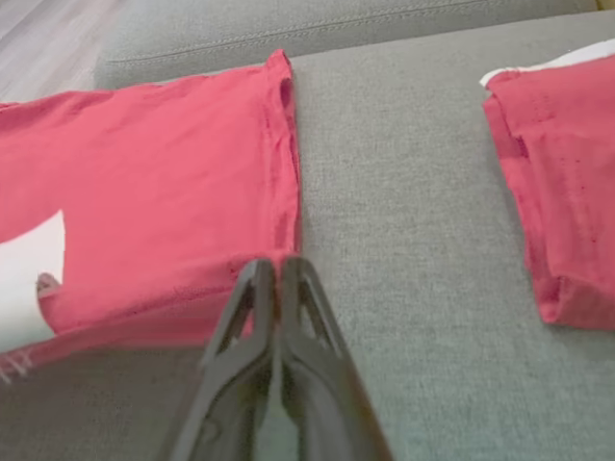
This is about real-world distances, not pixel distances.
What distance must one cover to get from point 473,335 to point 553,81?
0.12m

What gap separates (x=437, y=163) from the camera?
0.26 metres

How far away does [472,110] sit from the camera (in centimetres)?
28.5

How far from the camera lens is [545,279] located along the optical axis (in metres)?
0.19

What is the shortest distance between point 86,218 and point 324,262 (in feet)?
0.39

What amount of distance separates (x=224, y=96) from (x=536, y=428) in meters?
0.25

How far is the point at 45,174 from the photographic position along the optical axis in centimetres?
28.5

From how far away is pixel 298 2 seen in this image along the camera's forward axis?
1.755 feet

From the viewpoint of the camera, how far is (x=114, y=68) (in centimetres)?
56.6

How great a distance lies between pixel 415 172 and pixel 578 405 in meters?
0.12

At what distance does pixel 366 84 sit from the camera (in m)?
0.33

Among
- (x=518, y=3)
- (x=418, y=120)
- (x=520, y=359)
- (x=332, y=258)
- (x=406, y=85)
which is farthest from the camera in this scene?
(x=518, y=3)

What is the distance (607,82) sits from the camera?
21.6 centimetres

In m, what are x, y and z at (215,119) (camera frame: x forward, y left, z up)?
(0.296, 0.054, 0.065)

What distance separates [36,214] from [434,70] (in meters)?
0.25

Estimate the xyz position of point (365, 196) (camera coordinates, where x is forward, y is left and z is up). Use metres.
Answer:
(0.245, -0.027, 0.016)

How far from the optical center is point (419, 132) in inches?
10.85

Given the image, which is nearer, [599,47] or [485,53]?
[599,47]

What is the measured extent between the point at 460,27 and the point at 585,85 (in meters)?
0.32

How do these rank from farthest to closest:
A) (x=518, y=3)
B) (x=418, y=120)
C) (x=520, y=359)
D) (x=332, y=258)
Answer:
(x=518, y=3)
(x=418, y=120)
(x=332, y=258)
(x=520, y=359)

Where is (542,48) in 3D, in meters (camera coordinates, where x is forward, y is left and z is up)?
(0.332, -0.148, 0.115)

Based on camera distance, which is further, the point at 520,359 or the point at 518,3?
the point at 518,3
